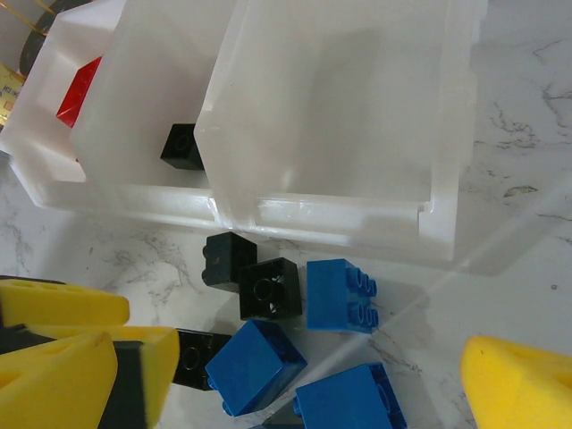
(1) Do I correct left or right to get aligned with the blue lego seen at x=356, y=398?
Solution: right
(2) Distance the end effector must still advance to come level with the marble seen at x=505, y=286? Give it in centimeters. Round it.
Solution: 7 cm
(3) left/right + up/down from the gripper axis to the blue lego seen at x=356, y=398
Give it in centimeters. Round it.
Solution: right by 3 cm, down by 7 cm
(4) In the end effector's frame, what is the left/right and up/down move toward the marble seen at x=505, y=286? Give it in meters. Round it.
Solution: right by 0.11 m, down by 0.03 m
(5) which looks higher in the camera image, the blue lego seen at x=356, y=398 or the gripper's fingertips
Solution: the gripper's fingertips
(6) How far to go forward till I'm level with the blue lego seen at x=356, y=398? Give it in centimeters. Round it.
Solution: 4 cm
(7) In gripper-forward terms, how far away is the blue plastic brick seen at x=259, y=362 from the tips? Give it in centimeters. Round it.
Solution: 6 cm
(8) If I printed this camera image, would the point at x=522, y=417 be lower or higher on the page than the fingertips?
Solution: lower
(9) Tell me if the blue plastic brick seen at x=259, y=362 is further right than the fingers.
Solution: no
